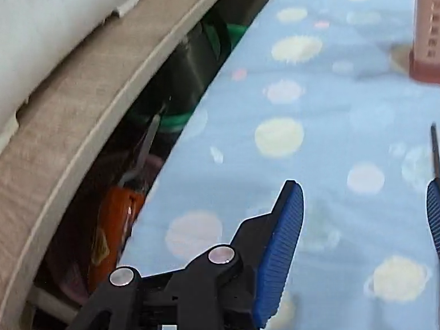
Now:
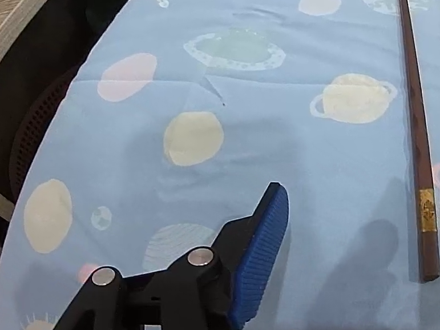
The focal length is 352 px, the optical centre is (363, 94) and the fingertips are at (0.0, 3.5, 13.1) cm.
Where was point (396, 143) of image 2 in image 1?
[429, 318]
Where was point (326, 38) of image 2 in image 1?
[373, 219]
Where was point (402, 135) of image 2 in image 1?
[434, 312]
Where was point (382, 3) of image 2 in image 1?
[420, 179]
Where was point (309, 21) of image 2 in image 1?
[358, 200]
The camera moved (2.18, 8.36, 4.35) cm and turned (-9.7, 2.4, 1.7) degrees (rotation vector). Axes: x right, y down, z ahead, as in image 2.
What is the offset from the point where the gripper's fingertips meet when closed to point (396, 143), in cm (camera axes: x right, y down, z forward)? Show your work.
Same point in image 1: (429, 318)
Lens distortion: too large to triangulate
Estimated depth ≈ 16.8 cm
Right of the camera = (x - centre x) * depth / focal length = (396 - 363) * 16.8 / 352 = 1.6 cm
Down from the camera = (y - centre y) * depth / focal length = (143 - 94) * 16.8 / 352 = 2.3 cm
Offset = (right, down, depth) - fingertips = (1.6, 2.3, 16.8) - (0.0, 3.5, 13.1) = (1.6, -1.2, 3.7) cm
Would closing now pinch that exact spot? no
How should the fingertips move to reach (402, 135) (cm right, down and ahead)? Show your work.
Same point in image 1: (434, 312)
Lens distortion: too large to triangulate
Estimated depth ≈ 17.1 cm
Right of the camera = (x - centre x) * depth / focal length = (402 - 363) * 17.1 / 352 = 1.9 cm
Down from the camera = (y - centre y) * depth / focal length = (135 - 94) * 17.1 / 352 = 2.0 cm
Offset = (right, down, depth) - fingertips = (1.9, 2.0, 17.1) - (0.0, 3.5, 13.1) = (1.9, -1.5, 4.0) cm
Would closing now pinch that exact spot? no
